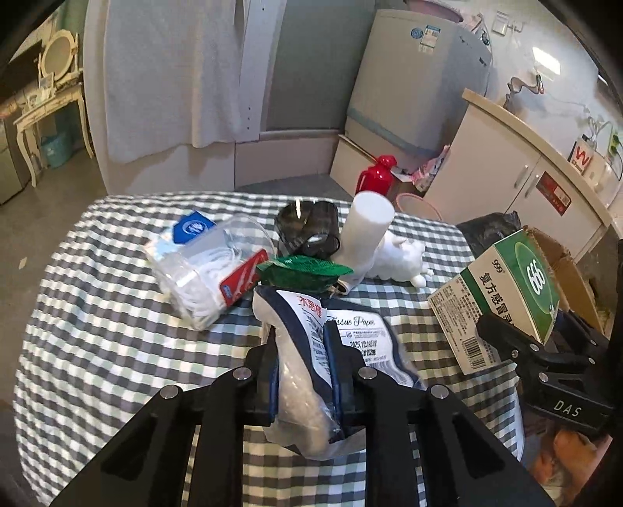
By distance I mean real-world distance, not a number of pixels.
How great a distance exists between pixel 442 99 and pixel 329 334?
1039mm

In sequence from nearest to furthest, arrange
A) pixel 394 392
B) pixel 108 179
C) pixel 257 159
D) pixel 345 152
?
pixel 394 392 < pixel 108 179 < pixel 257 159 < pixel 345 152

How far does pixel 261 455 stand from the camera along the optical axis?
0.126 m

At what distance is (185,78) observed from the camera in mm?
572

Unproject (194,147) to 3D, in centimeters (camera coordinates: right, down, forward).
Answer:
(-44.9, -49.9, 83.5)

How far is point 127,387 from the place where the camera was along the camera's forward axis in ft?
0.427

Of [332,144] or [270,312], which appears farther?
[332,144]

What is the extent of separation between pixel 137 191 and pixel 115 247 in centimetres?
86.3

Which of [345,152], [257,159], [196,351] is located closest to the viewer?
[196,351]

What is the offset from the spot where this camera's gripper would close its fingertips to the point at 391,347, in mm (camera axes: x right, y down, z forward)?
(61, 19, 18)

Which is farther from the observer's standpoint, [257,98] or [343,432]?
[257,98]

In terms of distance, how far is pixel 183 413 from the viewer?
61 millimetres

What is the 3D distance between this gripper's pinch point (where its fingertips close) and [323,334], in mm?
26

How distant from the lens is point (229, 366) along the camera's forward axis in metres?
0.166

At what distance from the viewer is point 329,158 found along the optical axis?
4.277ft

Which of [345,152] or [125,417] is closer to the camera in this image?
[125,417]

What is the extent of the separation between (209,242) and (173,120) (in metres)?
0.828

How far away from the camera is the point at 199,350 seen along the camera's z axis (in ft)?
0.553

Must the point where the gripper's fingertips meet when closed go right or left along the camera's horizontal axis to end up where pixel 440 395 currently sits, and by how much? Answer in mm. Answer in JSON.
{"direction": "right", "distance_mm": 46}

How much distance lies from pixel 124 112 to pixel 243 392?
93.5 centimetres

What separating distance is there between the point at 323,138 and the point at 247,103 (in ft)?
1.571

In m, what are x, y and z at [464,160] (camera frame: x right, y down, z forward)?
(0.653, -0.432, 0.731)

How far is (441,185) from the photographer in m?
0.872

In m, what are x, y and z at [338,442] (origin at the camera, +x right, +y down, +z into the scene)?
(0.014, 0.066, 0.073)

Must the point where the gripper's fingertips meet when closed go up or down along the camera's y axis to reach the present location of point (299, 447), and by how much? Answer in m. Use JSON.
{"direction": "down", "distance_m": 0.037}

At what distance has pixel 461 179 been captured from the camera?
2.548 ft

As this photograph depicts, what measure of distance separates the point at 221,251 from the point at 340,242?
0.094m
